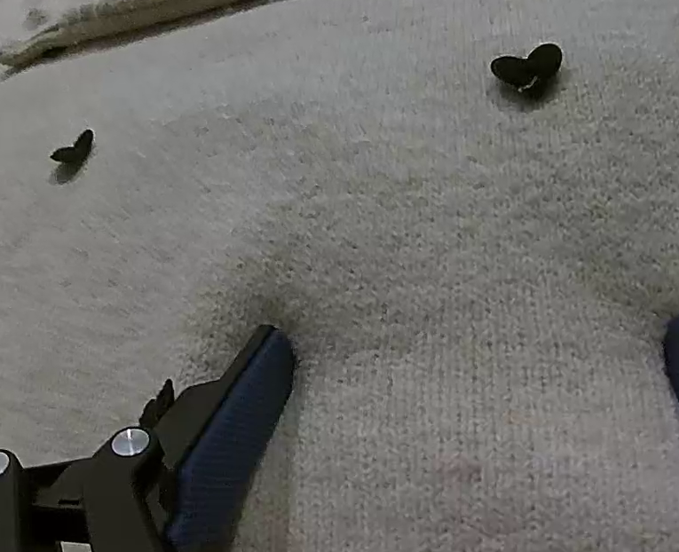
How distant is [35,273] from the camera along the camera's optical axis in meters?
0.171

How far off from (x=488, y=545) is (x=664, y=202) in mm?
85

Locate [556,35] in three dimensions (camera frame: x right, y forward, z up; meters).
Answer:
(0.066, 0.150, 0.076)

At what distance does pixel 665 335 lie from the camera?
0.096m

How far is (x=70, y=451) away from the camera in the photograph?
130 mm

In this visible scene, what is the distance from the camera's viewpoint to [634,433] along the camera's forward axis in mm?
90

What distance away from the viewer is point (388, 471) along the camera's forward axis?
10.3 cm

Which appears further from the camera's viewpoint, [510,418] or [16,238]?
[16,238]

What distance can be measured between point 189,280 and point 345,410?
0.191 ft

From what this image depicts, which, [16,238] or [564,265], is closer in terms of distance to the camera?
[564,265]

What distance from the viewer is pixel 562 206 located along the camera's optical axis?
11.9 centimetres

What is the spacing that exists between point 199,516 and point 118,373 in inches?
2.60

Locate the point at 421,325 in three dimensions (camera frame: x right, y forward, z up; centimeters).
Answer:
(1.7, 11.7, -1.1)

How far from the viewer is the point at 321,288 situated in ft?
0.424

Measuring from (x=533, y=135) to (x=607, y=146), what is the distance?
2.0cm

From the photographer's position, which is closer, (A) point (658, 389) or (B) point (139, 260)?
(A) point (658, 389)

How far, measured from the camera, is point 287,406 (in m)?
0.118

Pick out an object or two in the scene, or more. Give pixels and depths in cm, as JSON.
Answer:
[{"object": "cream knit sweater", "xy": [476, 240], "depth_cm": 12.3}]
